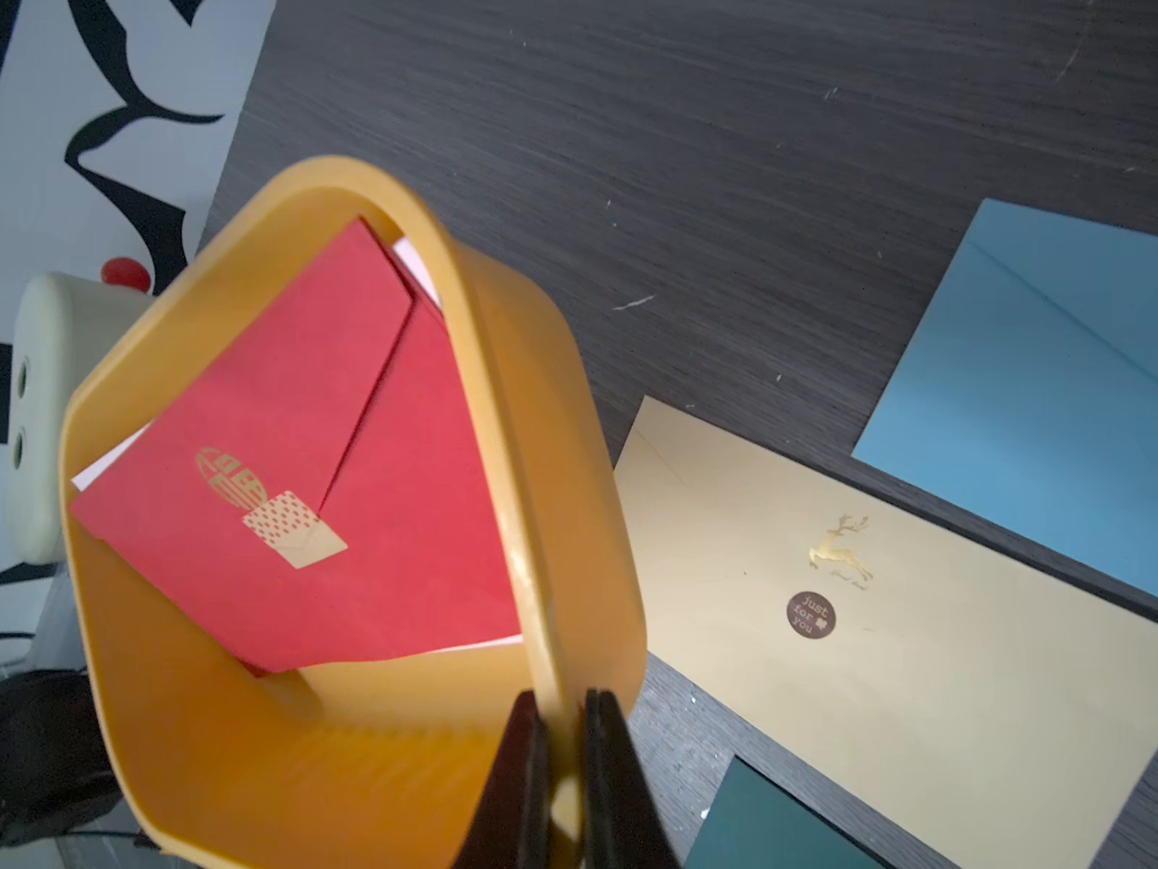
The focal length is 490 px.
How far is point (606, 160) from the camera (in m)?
0.277
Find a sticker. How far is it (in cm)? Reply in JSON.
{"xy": [807, 610], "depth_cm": 21.9}
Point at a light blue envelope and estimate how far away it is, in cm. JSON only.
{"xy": [1096, 345], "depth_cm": 18.0}
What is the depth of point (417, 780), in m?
0.153
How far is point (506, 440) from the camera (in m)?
0.080
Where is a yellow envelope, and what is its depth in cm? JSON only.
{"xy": [986, 698], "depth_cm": 18.9}
